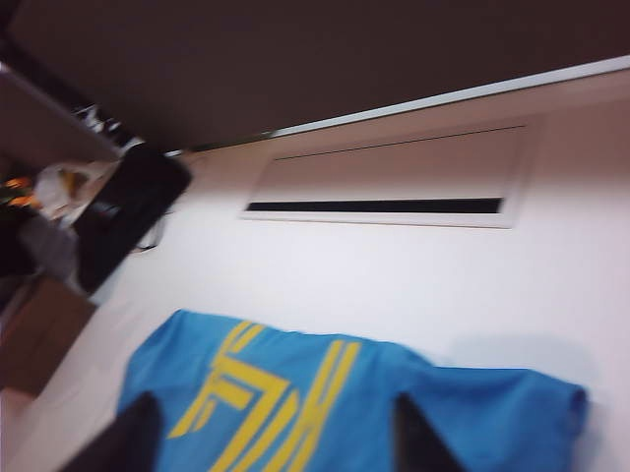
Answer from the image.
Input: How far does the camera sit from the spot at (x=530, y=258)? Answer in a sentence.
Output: The spot at (x=530, y=258) is at a depth of 32.4 centimeters.
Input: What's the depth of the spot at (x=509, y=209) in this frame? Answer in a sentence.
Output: The distance between the lens and the spot at (x=509, y=209) is 35.6 centimeters.
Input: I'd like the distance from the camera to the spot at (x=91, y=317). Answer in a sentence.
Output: The distance from the camera to the spot at (x=91, y=317) is 76.9 centimeters.
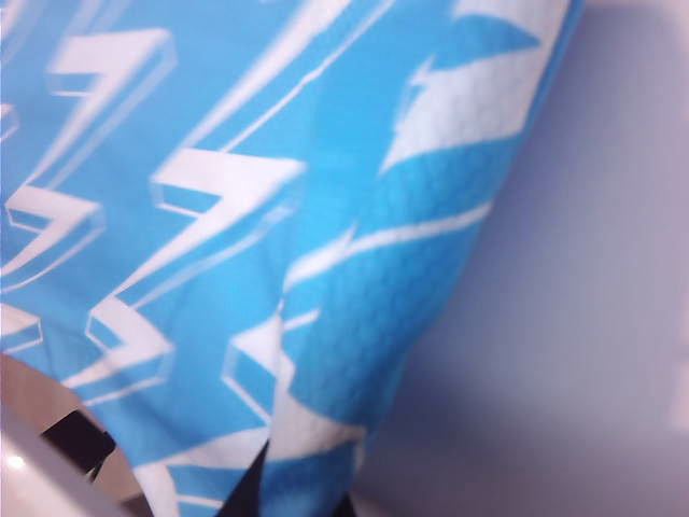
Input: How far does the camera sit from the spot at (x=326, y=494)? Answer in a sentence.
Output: The spot at (x=326, y=494) is at a depth of 7.8 centimeters.
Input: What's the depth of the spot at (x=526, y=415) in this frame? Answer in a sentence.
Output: The distance between the lens and the spot at (x=526, y=415) is 12.5 centimeters.
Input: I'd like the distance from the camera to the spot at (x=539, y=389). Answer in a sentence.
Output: The distance from the camera to the spot at (x=539, y=389) is 12.2 centimeters.
